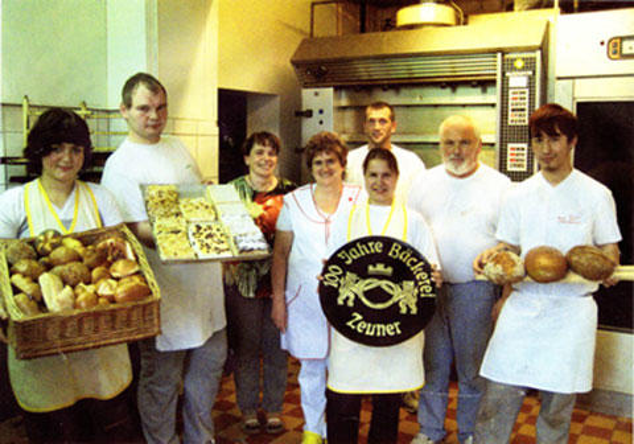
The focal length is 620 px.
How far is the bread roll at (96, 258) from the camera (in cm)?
201.6
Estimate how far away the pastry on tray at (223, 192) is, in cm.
249.0
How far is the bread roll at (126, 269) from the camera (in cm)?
199.4
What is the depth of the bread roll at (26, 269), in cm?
189.9
